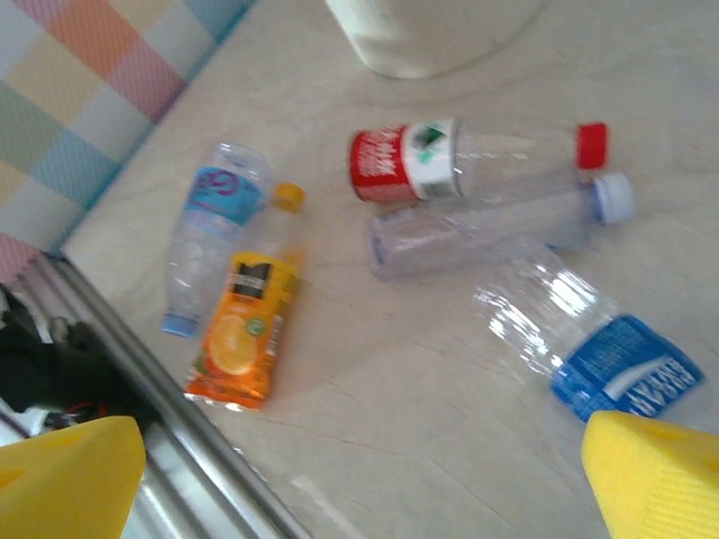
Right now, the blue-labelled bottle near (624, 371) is 18 centimetres from the gripper tips.
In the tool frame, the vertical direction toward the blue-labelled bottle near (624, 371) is down.
